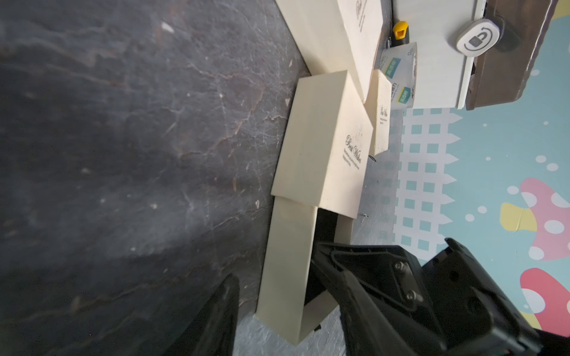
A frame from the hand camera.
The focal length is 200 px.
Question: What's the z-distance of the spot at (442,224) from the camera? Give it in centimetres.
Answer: Close to 63.1 cm.

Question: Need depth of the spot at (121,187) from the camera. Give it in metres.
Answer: Roughly 0.066 m from the viewpoint.

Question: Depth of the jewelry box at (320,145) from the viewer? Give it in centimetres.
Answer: 12.2 cm or so.

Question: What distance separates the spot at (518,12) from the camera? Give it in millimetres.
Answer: I'd say 330 mm.

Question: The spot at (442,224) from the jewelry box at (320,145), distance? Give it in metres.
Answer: 0.713 m

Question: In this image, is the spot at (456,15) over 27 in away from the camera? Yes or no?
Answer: No

